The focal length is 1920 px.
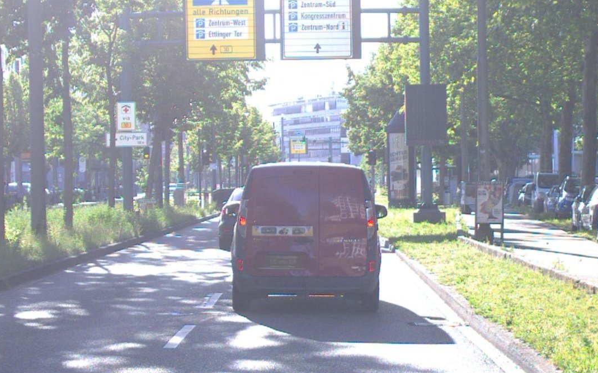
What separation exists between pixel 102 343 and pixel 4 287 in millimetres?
7331

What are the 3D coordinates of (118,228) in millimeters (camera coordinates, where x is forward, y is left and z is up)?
(44341, 4173, -964)

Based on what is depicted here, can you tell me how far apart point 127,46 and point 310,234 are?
112ft

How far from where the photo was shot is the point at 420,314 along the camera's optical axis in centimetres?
2310

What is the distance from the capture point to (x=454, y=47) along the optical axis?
6847cm

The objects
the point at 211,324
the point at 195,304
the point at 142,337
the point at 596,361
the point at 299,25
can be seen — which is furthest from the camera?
the point at 299,25

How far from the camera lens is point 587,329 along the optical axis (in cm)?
1711

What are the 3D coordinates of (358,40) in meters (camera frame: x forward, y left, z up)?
(59.77, -1.86, 4.54)

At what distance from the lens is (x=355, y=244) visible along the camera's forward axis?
21658 mm

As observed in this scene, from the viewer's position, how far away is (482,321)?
70.8 ft

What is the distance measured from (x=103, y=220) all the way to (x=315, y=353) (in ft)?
93.7

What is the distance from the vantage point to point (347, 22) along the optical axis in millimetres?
59763

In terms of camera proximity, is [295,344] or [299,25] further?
[299,25]

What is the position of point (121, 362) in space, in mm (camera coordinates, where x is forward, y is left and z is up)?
(16261, 1503, -1486)

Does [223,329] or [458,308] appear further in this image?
[458,308]

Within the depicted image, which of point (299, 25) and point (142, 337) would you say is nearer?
point (142, 337)

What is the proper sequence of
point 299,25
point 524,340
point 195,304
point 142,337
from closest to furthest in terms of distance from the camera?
point 524,340, point 142,337, point 195,304, point 299,25

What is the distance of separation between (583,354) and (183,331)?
5937 mm

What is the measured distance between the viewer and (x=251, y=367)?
15.9 meters

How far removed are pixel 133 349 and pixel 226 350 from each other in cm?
86

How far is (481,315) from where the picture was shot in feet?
71.1

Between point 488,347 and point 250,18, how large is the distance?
42.1 metres

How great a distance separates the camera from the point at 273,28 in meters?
59.9
